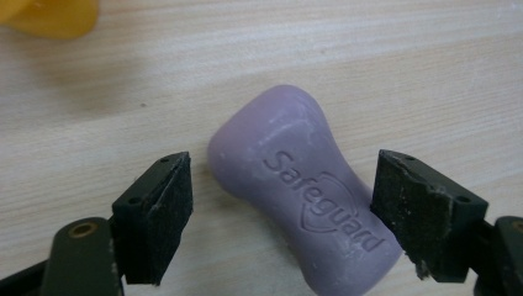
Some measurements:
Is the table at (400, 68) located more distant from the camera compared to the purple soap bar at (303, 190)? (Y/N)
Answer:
Y
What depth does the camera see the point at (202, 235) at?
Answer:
12.0 centimetres
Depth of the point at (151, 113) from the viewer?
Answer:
11.4 centimetres
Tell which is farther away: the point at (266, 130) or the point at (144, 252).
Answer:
The point at (266, 130)
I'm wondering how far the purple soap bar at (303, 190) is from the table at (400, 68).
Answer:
9.1 centimetres
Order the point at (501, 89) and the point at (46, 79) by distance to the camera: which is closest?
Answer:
The point at (46, 79)
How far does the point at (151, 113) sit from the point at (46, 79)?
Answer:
4.1 centimetres
